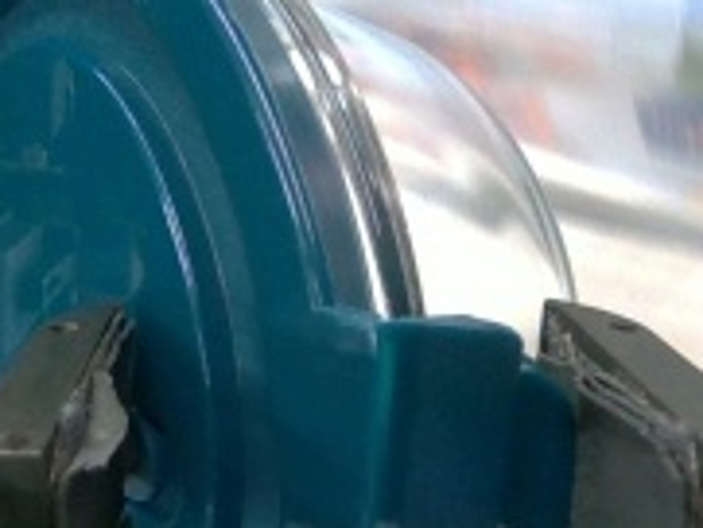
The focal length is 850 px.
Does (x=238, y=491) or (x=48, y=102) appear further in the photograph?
(x=48, y=102)

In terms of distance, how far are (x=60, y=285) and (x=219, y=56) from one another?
5.7cm

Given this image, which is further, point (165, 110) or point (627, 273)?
point (627, 273)

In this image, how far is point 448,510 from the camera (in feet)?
0.24

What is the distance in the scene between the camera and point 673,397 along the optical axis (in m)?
0.08

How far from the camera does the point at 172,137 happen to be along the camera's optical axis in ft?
0.30

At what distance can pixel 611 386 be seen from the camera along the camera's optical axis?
0.277 ft

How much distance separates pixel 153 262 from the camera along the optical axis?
94mm

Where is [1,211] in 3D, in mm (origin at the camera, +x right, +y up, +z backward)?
(-66, 10, -153)

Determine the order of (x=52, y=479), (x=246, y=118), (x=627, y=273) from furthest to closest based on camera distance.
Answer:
(x=627, y=273) > (x=246, y=118) > (x=52, y=479)

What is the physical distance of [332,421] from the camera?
7.3 cm

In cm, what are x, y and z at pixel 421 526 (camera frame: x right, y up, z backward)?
(0.6, -2.2, -7.1)

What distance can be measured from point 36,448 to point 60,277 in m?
0.07

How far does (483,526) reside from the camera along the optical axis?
0.242 ft

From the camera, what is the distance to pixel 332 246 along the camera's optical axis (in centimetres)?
7.7

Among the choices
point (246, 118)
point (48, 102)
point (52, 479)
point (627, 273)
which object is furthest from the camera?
point (627, 273)

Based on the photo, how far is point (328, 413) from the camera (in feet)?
0.24

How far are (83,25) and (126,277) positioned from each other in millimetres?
37

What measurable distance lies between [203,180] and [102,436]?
0.03 meters

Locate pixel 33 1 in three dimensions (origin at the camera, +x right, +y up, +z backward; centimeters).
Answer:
(-5.0, 4.1, -12.9)

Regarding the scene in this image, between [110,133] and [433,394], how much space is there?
5.6 cm

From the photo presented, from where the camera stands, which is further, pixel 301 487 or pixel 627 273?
pixel 627 273
